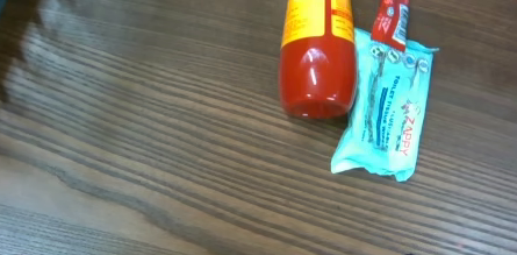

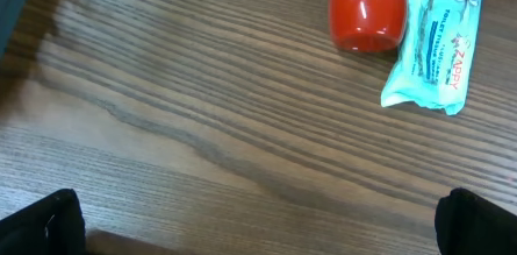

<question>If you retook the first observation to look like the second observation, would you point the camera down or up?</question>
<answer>down</answer>
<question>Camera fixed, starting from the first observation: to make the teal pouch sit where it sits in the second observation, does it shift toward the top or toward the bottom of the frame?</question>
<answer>toward the top</answer>
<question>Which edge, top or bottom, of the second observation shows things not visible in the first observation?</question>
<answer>bottom</answer>
